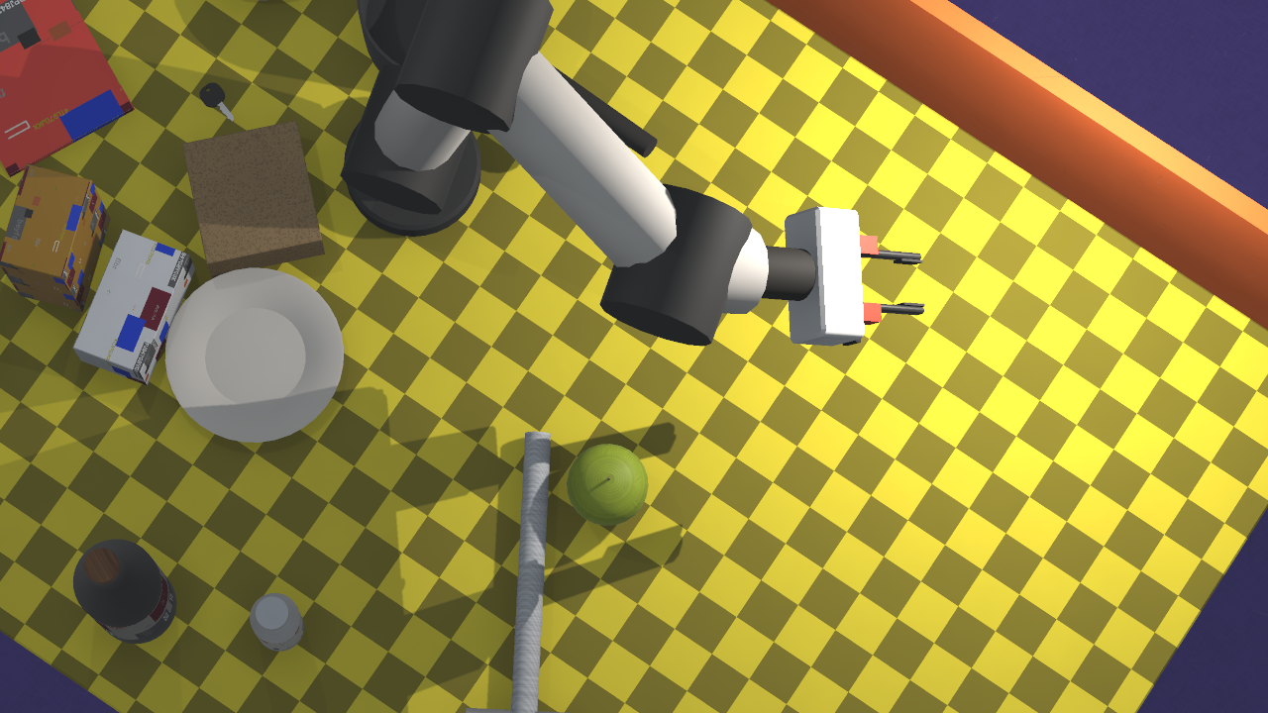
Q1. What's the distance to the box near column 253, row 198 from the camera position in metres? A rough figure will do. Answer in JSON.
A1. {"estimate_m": 3.2}

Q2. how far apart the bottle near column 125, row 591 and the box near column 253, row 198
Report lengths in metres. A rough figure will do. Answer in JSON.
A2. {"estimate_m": 0.4}

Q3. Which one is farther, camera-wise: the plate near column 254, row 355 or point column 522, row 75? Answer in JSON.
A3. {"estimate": "plate near column 254, row 355"}

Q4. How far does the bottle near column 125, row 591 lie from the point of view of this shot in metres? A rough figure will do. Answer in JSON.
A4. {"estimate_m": 2.9}

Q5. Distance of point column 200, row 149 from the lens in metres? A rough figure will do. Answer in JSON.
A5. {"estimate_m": 3.2}

